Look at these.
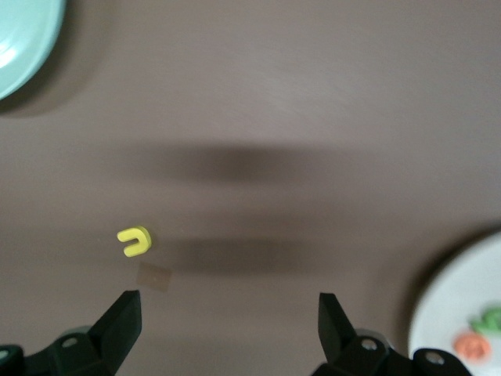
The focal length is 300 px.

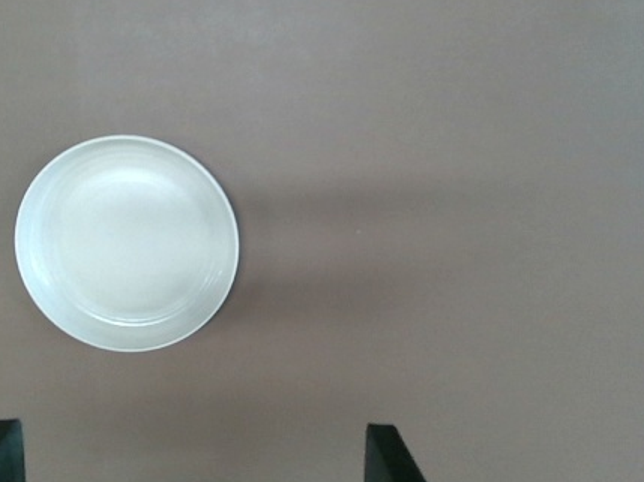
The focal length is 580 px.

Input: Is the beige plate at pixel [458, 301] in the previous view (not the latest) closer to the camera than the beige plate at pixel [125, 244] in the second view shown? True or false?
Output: true
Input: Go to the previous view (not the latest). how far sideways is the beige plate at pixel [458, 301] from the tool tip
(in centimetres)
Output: 18.6 right
